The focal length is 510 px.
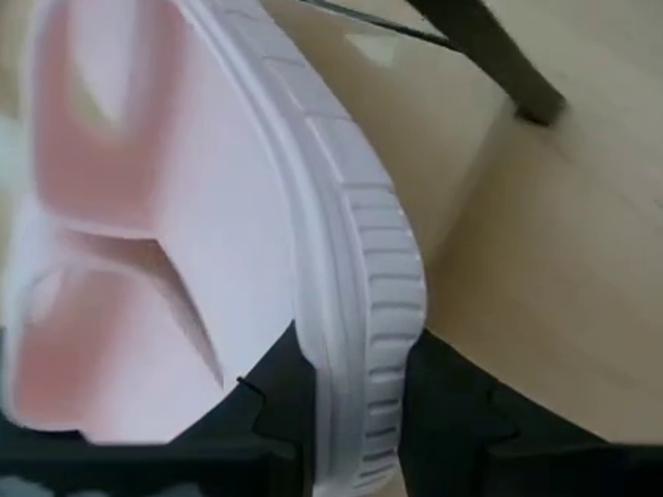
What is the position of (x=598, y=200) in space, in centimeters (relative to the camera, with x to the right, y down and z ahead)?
(9.3, -1.7, 18.2)

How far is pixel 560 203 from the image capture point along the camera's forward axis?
0.619ft

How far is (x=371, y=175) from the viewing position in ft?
0.324

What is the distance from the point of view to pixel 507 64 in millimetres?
146

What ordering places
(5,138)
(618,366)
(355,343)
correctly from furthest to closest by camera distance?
(5,138)
(618,366)
(355,343)

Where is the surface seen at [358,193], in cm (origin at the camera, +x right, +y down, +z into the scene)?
(0.5, -1.0, 9.6)

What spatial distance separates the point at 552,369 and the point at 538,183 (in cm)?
6.8

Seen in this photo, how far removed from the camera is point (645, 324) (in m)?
0.172

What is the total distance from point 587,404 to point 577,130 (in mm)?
97

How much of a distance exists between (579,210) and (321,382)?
0.140 metres

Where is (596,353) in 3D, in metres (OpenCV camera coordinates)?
(0.092, 0.037, 0.180)

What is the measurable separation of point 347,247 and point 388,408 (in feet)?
0.093

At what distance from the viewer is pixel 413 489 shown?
0.276ft

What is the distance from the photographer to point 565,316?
7.33 inches

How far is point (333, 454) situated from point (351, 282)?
29mm

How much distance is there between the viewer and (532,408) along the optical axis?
6.8 cm

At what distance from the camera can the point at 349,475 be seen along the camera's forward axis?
0.087 m

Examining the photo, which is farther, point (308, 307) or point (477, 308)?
point (477, 308)

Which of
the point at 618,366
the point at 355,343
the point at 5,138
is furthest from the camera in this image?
the point at 5,138

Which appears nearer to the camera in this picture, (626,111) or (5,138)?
(626,111)

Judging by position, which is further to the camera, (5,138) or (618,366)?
(5,138)

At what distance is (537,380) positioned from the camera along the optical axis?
19.0 cm

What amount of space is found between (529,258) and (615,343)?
1.58 inches
